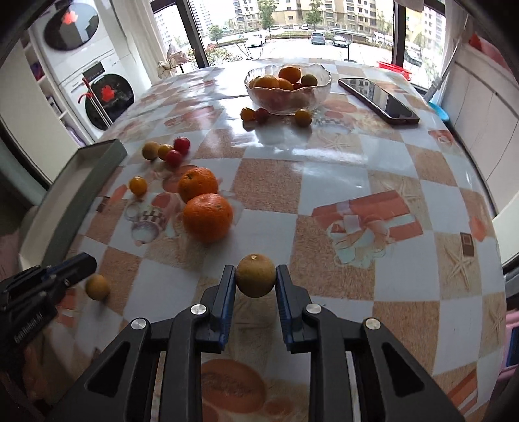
Q1. Reading the image from its left edge, does the phone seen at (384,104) come later than the yellow fruit seen at (255,270)?
A1. yes

Q2. If a waterline drawn on the image rose steadily from its bottom edge, which of the orange seen at (208,214) or the phone would it reach last?
A2. the phone

Q3. Assuming identical actual sizes, which would cover fewer pixels: the phone or the orange seen at (208,214)?
A3. the phone

Q4. If the phone were nudged slightly to the left in the image, would the gap between it and the yellow fruit seen at (255,270) in the photo shrink?
A4. yes

Q5. If someone wrongly assumed the orange seen at (208,214) and the phone were equally far from the camera, would they underestimate or overestimate how big the orange seen at (208,214) is compared with the phone?
A5. overestimate

